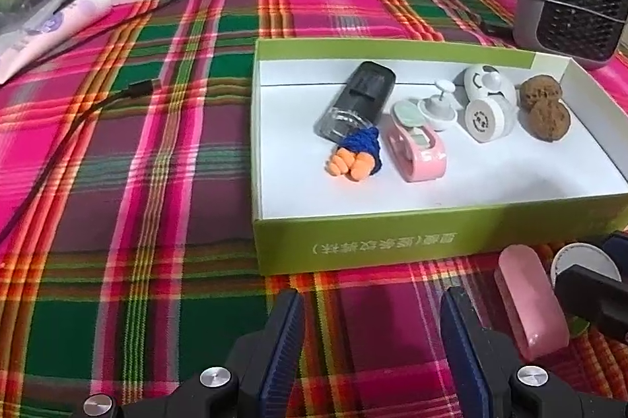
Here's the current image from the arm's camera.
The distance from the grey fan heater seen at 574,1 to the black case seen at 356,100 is 9.5 inches.
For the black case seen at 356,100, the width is 1.1 inches.
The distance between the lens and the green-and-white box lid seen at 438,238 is 6.5 inches.
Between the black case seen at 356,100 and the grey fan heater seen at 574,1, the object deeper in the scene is the grey fan heater.
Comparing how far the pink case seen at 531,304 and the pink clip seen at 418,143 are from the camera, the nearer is the pink case.
